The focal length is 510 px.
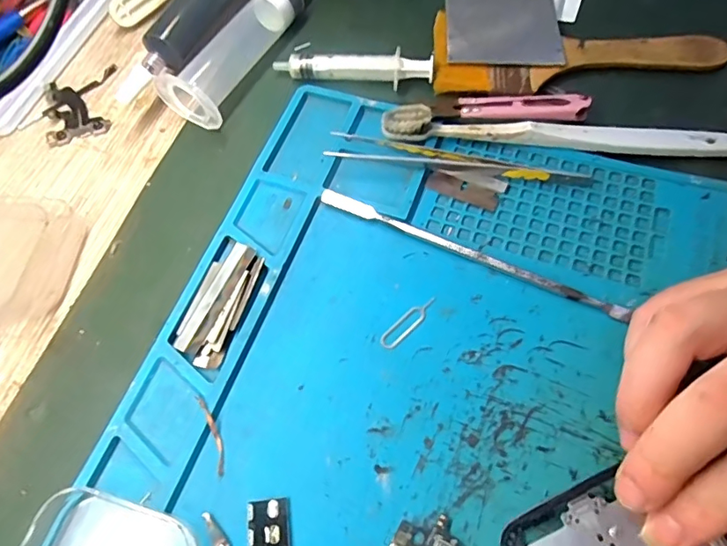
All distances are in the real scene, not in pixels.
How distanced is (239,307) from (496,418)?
0.124 m

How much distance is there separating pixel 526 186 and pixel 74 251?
0.777ft

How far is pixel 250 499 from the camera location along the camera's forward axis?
202 millimetres

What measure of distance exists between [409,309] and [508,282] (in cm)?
4.8

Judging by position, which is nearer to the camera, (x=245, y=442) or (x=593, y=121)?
(x=245, y=442)

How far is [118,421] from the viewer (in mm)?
217

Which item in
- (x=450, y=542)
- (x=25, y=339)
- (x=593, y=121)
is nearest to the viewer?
(x=450, y=542)

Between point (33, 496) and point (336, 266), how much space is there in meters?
0.161

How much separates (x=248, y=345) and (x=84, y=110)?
193 millimetres

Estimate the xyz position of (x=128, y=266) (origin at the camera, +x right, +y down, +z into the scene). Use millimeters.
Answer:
(-119, -3, 257)

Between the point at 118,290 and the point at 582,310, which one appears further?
the point at 118,290

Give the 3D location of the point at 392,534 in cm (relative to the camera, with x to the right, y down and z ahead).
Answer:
(1.1, 10.1, 19.6)

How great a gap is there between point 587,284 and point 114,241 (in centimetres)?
23.4

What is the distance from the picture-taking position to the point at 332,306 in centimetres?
23.9

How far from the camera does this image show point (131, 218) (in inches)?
10.54

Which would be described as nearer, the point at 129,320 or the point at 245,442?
the point at 245,442

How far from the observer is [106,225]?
0.883 feet

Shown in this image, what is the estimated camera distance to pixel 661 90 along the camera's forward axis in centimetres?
28.3

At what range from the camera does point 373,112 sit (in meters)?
0.286

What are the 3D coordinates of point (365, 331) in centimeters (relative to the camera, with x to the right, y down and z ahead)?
(0.1, 2.7, 23.3)

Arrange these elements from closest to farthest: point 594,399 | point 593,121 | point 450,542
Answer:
1. point 450,542
2. point 594,399
3. point 593,121

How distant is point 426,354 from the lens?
0.741 feet

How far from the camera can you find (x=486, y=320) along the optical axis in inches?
9.10
